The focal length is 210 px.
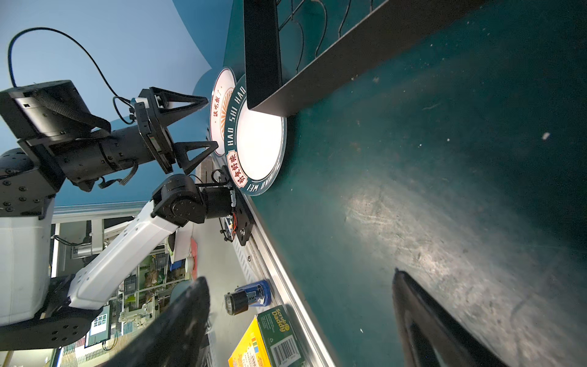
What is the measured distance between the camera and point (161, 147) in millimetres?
308

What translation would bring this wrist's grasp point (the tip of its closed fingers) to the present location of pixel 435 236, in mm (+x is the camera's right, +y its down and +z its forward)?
(106, -2, 61)

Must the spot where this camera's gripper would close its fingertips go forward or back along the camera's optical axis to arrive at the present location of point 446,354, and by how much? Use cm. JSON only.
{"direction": "back", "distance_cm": 3.6}

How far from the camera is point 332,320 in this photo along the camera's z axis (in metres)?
0.237

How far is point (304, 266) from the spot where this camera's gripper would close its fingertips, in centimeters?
19.9

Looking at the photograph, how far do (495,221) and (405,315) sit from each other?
0.099 meters

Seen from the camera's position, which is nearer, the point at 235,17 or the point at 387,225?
the point at 387,225

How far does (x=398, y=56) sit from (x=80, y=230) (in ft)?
3.528

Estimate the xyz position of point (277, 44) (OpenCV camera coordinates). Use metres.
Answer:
(-0.025, -0.160, 0.288)

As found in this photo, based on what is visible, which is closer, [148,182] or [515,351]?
[515,351]

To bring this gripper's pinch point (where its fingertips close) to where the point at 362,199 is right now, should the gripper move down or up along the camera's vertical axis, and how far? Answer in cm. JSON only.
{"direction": "up", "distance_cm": 2.0}

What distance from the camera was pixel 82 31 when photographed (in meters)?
0.449

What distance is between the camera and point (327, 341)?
243 millimetres

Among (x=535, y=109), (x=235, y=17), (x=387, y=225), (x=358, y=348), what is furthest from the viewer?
(x=235, y=17)

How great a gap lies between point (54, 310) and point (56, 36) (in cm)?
49.8

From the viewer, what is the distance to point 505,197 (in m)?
0.126

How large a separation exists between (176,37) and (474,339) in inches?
27.46

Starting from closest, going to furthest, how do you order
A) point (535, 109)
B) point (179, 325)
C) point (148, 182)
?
point (179, 325) → point (535, 109) → point (148, 182)

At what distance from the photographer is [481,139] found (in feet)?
0.442

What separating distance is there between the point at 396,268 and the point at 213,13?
660 millimetres

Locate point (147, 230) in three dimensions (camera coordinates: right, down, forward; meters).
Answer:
(-0.258, 0.103, 0.359)

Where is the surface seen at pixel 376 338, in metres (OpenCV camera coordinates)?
(0.076, 0.149, 0.193)

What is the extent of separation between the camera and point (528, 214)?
11.8 centimetres

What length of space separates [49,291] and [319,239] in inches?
17.06

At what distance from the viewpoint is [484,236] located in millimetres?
133

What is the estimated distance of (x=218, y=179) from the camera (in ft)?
1.785

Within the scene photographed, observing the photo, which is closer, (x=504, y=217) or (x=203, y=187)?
(x=504, y=217)
